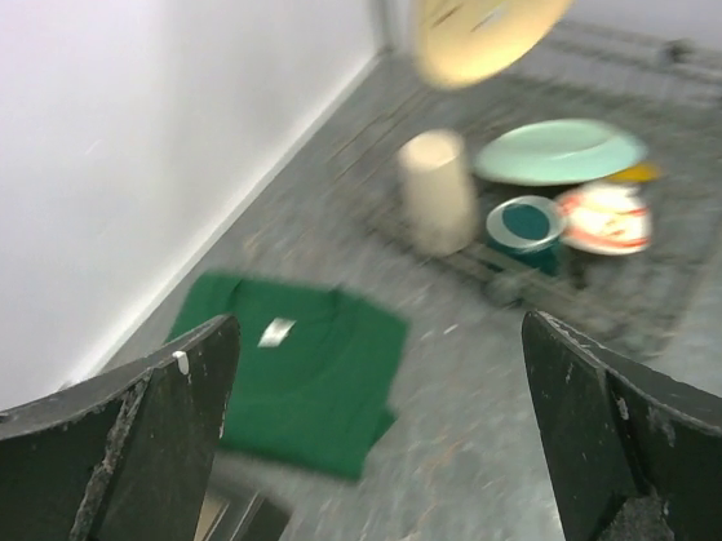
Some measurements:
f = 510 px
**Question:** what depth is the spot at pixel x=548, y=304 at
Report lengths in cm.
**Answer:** 56 centimetres

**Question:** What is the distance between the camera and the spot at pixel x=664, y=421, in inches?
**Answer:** 3 inches

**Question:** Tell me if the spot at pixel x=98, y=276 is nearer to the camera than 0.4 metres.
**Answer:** No

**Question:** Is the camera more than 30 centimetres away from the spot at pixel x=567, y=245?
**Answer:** Yes

